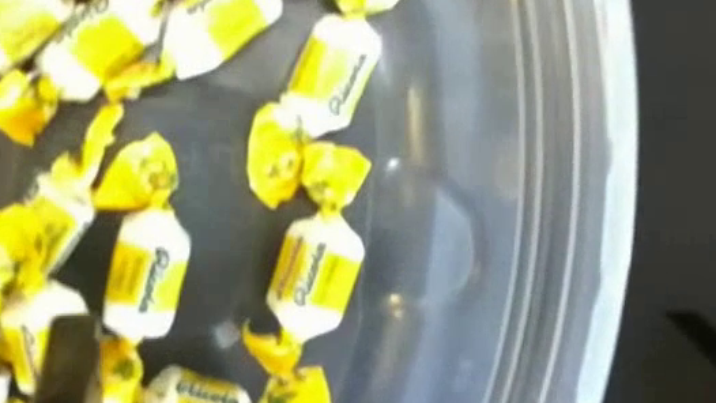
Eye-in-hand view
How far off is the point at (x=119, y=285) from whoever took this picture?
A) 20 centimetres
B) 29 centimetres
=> A)
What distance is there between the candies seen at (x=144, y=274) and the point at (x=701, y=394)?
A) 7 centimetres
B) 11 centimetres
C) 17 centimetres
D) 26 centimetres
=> B)
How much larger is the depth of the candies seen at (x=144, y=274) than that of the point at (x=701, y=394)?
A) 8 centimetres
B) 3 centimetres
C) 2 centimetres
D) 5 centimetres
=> D)
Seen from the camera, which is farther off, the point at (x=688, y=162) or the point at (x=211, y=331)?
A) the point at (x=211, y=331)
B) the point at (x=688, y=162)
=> B)
